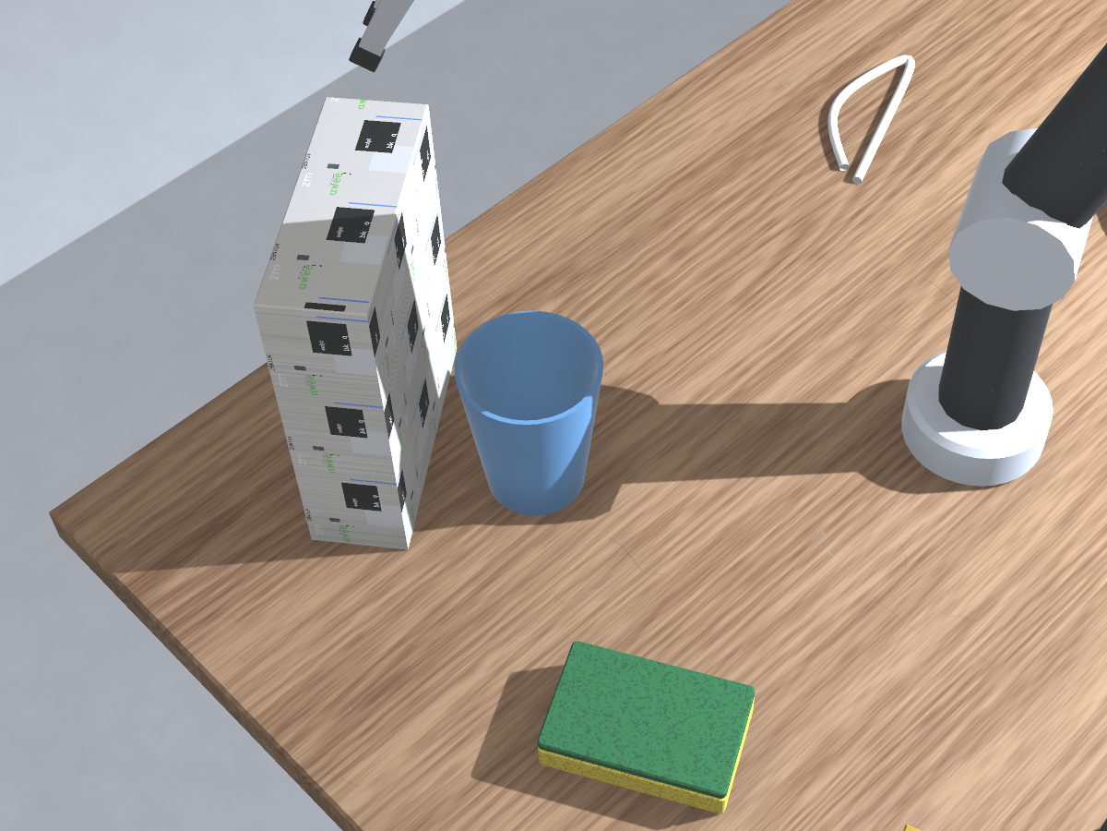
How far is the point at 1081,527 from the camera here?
102.0 centimetres

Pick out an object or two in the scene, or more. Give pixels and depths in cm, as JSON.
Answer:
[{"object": "cup", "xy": [531, 387], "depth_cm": 104.1}]

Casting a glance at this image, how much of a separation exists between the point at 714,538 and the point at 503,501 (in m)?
0.129

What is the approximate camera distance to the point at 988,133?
1.236 metres

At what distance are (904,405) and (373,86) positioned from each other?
1551mm

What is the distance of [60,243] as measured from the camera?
228.4 cm

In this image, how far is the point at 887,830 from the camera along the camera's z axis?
90.5 cm

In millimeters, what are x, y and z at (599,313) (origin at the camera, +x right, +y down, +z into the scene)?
(30, -67, 1140)

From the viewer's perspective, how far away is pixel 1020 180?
884mm

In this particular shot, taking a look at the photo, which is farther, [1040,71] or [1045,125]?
[1040,71]

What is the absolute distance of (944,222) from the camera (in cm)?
118.2

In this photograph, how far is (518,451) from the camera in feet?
3.199

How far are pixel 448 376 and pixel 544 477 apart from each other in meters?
0.135

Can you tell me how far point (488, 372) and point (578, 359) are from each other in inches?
2.16

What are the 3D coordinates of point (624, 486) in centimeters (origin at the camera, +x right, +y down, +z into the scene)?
(4.4, 4.3, 105.1)

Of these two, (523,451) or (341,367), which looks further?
(523,451)

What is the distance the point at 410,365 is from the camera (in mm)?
980

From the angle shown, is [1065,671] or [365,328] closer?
[365,328]
